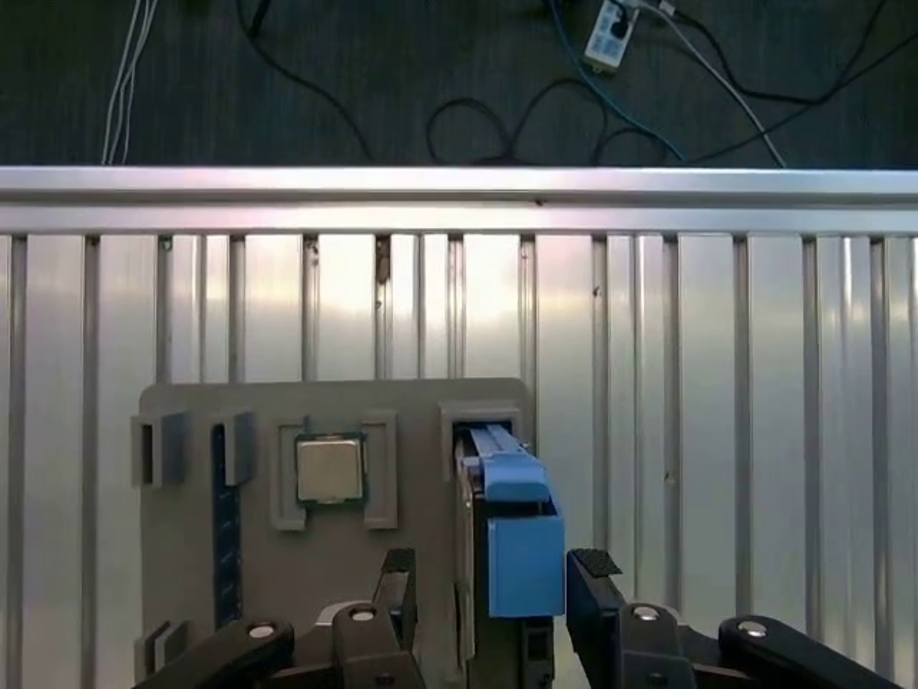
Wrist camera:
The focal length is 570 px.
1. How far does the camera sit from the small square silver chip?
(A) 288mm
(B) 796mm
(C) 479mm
A
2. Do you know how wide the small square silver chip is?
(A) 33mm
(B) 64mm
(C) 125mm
A
